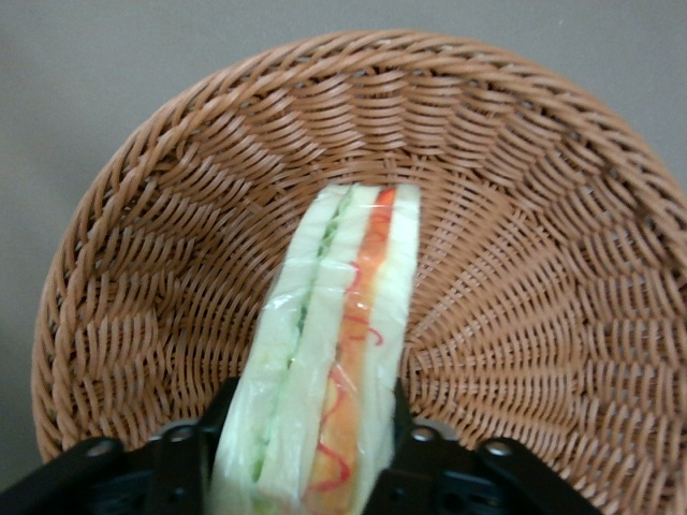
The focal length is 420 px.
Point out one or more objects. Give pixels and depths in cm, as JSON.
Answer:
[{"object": "woven basket floor", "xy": [515, 215], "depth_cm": 20.9}, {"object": "sandwich", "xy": [338, 321], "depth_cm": 14.7}]

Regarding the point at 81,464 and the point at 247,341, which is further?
the point at 247,341

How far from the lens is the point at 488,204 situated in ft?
0.685

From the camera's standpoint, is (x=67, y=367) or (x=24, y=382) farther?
(x=24, y=382)

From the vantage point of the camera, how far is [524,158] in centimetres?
18.9

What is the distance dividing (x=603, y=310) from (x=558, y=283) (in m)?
0.024

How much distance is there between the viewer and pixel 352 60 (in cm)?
16.2

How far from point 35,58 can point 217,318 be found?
0.162 metres

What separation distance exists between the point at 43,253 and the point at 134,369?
0.277ft

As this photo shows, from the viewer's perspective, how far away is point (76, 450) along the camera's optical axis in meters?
0.104

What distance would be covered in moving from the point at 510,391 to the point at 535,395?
1.3 centimetres

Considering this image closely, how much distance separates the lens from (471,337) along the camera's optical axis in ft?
0.714

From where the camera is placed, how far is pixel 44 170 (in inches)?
8.58

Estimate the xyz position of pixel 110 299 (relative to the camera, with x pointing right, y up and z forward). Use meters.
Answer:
(-0.107, -0.017, 0.188)

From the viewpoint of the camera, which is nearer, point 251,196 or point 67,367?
point 67,367

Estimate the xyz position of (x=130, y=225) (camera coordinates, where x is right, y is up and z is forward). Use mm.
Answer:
(-94, 16, 180)

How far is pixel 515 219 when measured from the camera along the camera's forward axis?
20.9cm

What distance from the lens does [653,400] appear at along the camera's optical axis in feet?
0.633
